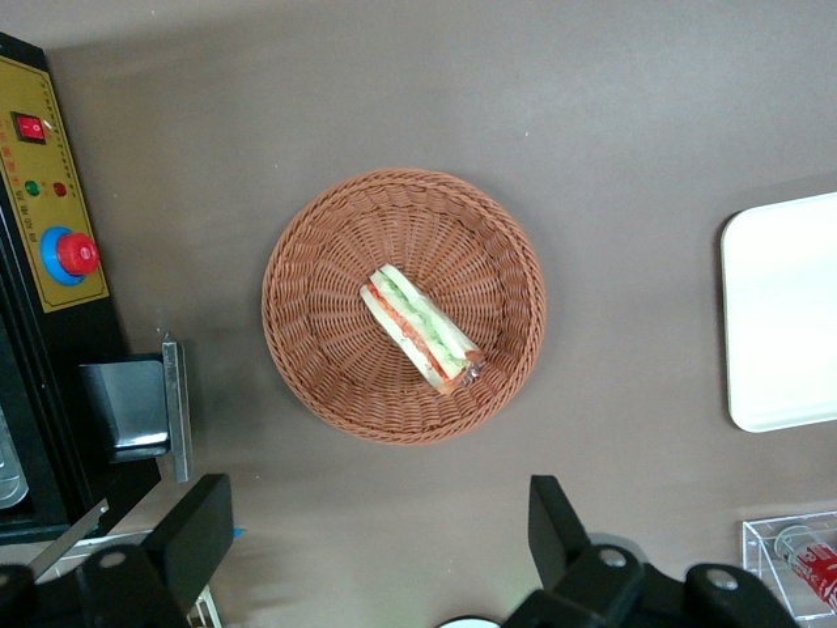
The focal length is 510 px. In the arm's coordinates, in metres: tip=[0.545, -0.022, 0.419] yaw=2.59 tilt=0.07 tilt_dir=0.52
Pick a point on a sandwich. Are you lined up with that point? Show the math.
Sandwich: pixel (421, 327)
Spot straight below the gripper: (419, 292)
Gap right in the image ≈ 0.002 m
Gap up in the image ≈ -0.030 m
Image right, in the arm's axes = (cos(yaw), sin(yaw)) = (cos(2.59), sin(2.59)) = (-0.852, 0.524)
Image up, in the arm's axes = (-sin(yaw), cos(yaw)) = (-0.524, -0.852)
Move = gap right × image right + gap up × image up = 0.002 × (-0.852, 0.524) + (-0.030) × (-0.524, -0.852) = (0.014, 0.027) m
Target = tip + move = (0.545, -0.022) + (0.014, 0.027) = (0.559, 0.005) m
Length of the move = √(0.014² + 0.027²) = 0.030 m
Lined up (within 0.02 m)? 0.030 ≥ 0.02, so no
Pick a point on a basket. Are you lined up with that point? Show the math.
Basket: pixel (314, 339)
Spot straight below the gripper: (419, 292)
Gap right in the image ≈ -0.122 m
Gap up in the image ≈ -0.062 m
Image right, in the arm's axes = (cos(yaw), sin(yaw)) = (cos(2.59), sin(2.59)) = (-0.852, 0.524)
Image up, in the arm's axes = (-sin(yaw), cos(yaw)) = (-0.524, -0.852)
Move = gap right × image right + gap up × image up = -0.122 × (-0.852, 0.524) + (-0.062) × (-0.524, -0.852) = (0.136, -0.011) m
Target = tip + move = (0.545, -0.022) + (0.136, -0.011) = (0.681, -0.033) m
Length of the move = √(0.136² + (-0.011)²) = 0.136 m
Lined up (within 0.02 m)? 0.136 ≥ 0.02, so no
